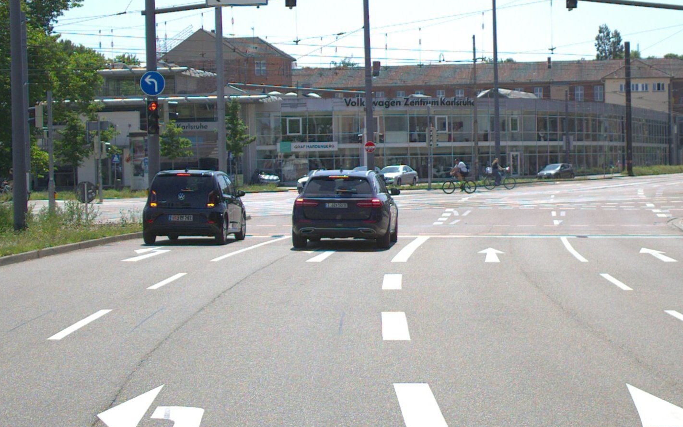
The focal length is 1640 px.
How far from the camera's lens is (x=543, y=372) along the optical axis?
12573 mm

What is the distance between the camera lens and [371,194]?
1191 inches

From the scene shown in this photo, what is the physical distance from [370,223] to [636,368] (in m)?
17.6

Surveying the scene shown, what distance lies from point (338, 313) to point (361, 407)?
21.5 ft

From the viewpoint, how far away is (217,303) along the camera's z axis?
18.4 meters

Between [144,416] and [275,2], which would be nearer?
[144,416]

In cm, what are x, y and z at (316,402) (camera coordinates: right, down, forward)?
(-17, 126, 1105)

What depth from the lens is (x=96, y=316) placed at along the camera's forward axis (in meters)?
16.9

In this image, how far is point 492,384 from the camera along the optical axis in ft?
38.8

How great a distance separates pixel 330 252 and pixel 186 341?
14420 millimetres

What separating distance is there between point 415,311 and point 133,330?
11.5ft

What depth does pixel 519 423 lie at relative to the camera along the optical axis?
33.1ft

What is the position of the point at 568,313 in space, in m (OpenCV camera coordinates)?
(2.44, 1.06, 17.58)

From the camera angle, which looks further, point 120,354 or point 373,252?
point 373,252

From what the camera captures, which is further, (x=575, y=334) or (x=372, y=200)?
(x=372, y=200)

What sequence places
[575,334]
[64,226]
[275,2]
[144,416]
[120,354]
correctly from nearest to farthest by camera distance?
[144,416], [120,354], [575,334], [64,226], [275,2]

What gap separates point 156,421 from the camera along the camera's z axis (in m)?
10.1

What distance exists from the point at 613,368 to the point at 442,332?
9.67 feet

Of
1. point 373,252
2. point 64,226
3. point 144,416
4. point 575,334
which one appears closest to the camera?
point 144,416

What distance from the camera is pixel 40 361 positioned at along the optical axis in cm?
1321

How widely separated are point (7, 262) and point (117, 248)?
17.4ft

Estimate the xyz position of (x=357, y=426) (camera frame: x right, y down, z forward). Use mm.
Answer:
(96, 1269, 9857)

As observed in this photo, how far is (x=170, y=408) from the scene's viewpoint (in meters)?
10.7
